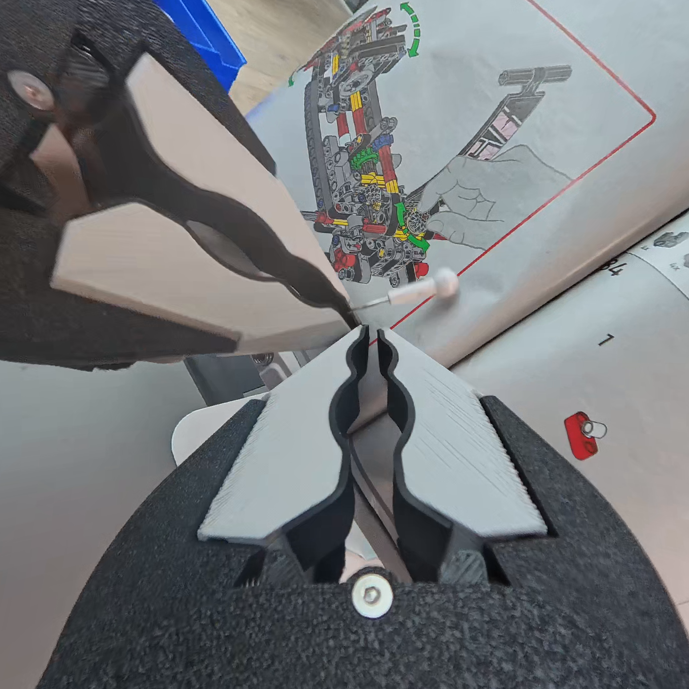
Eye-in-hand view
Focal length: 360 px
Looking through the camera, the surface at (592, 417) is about 11.8 cm away.
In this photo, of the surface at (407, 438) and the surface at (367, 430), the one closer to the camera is the surface at (407, 438).
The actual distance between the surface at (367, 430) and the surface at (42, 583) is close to 21.5 cm.
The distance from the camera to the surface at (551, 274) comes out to 12.5 cm.
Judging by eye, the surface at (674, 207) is 11.6 cm from the camera.
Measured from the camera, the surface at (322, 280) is 13.0 cm away.
